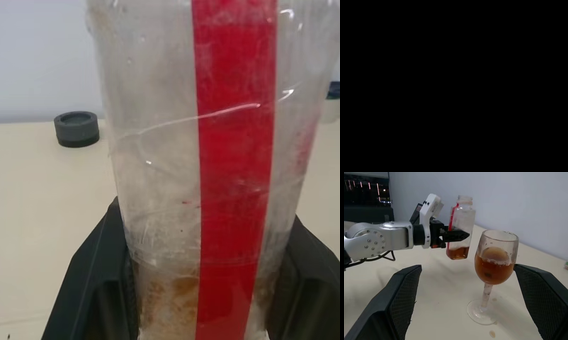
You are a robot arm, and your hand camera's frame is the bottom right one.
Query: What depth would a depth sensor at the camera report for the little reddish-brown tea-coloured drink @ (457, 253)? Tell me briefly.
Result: I'd say 38 centimetres.
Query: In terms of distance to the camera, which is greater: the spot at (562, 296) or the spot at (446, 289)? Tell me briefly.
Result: The spot at (446, 289) is the more distant one.
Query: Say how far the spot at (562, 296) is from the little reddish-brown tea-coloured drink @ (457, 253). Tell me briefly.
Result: Roughly 32 centimetres.
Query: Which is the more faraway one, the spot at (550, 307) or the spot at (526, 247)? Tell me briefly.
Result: The spot at (526, 247) is deeper.
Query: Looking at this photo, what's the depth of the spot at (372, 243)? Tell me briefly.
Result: About 25 centimetres from the camera.
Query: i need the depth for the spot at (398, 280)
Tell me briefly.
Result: 7 centimetres.
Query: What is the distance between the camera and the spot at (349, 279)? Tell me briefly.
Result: Maybe 36 centimetres.
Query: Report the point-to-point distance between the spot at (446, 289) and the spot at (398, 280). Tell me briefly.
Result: 29 centimetres
